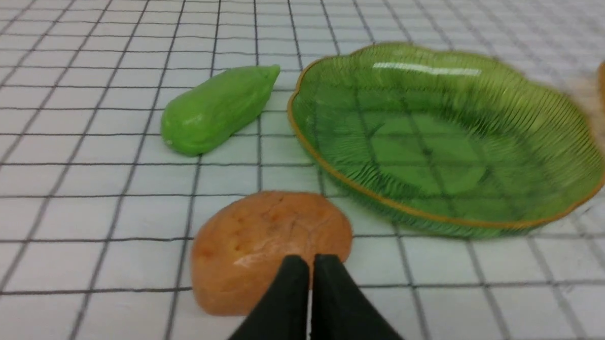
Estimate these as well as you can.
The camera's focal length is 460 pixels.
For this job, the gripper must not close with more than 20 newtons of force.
Question: How far off is the spot at (76, 155) from the green plate at (448, 221) (cm)?
Answer: ~27.8 centimeters.

Question: Give the depth of the green plate at (448, 221) relative to the camera. Answer in cm.
Answer: ~28.9 centimeters.

Question: Report the depth value at the tabletop at (51, 223). Answer in cm.
Answer: ~29.9 centimeters.

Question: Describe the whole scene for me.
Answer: A shiny green dish with an orange-brown rim sits on a pale surface marked with a grid of dark lines. A rounded orange-brown object and a green elongated object lie beside it. Dark gripper tips show at the bottom edge, and part of an orange-brown item is cut off at the right.

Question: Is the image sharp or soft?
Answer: It is rather soft, with blurry edges and little fine detail.

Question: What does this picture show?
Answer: It shows a green dish and two rounded objects, one orange-brown and one green, on a pale gridded surface in front of a dark gripper.

Question: Looking from the camera, how much further away is the spot at (76, 155) than the spot at (533, 306) (cm)?
Answer: ~7.0 centimeters.

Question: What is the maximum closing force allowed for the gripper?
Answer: 20 newtons

